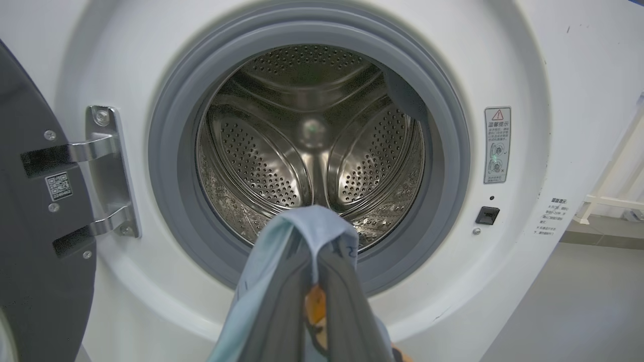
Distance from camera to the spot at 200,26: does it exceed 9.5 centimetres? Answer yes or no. yes
